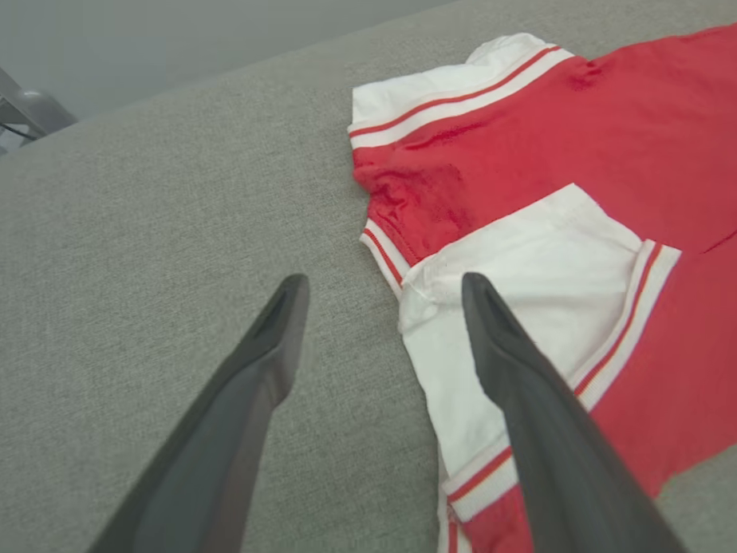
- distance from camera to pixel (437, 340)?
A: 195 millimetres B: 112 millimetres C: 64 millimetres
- A
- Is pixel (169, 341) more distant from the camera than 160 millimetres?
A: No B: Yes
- B
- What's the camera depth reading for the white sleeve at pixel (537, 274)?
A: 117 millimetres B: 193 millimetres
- B
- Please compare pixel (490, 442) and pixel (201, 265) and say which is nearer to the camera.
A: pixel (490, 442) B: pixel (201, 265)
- A
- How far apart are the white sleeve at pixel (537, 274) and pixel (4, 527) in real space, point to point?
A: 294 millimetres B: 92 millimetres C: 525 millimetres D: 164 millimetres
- A
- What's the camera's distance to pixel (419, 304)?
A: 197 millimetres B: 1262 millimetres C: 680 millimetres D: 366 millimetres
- A
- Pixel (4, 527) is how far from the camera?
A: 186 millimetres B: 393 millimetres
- A
